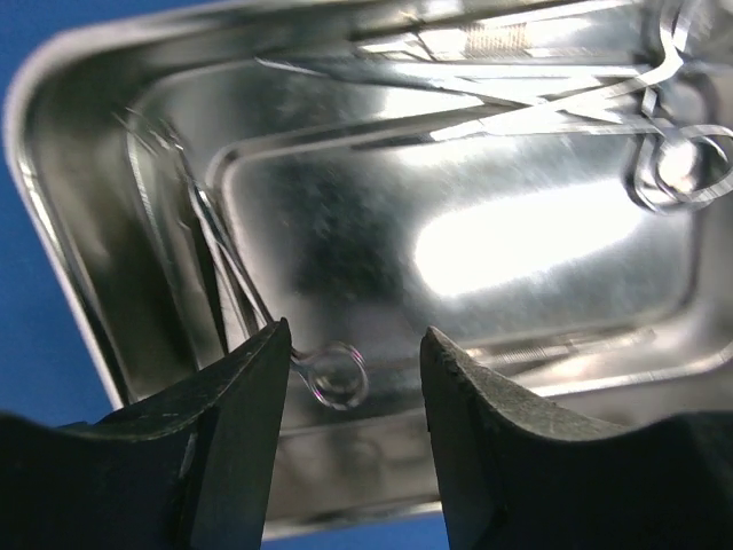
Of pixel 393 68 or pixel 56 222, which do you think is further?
pixel 393 68

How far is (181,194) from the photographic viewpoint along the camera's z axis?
6.01 inches

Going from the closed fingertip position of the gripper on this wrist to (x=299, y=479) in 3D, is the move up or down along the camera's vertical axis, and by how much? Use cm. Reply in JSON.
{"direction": "down", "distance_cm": 6.5}

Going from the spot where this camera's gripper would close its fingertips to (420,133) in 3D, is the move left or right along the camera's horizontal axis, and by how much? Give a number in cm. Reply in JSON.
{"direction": "right", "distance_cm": 2.2}

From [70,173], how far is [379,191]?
9.2cm

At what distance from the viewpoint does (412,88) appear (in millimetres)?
143

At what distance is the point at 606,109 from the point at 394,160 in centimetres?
7.1

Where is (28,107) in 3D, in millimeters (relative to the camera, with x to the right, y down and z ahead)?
(-77, -40, 103)

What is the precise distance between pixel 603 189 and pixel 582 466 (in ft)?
0.447

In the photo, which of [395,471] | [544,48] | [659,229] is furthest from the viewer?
[395,471]

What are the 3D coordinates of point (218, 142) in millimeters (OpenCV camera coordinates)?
(-46, -45, 148)

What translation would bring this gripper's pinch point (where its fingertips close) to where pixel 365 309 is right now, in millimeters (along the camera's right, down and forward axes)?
(5, -7, 21)

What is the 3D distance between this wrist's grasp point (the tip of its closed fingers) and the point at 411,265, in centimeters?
3.5

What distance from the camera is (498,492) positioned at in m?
0.064

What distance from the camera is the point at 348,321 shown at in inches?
6.77

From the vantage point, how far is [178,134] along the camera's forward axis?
0.146 meters

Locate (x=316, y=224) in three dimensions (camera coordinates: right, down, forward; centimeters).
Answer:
(-1.5, -1.9, 15.8)

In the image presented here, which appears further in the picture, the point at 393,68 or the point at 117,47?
the point at 393,68

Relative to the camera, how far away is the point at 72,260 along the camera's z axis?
12.0 centimetres

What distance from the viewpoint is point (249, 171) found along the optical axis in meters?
0.152

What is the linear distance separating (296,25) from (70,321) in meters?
0.134

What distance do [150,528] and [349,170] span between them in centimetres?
11.9

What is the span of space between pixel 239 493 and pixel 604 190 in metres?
0.148

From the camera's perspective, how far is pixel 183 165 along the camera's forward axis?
0.490 ft

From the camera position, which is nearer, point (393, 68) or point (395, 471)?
point (393, 68)

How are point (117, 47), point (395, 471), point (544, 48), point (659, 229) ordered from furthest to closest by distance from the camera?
1. point (395, 471)
2. point (659, 229)
3. point (544, 48)
4. point (117, 47)

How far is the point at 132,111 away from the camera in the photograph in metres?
0.141
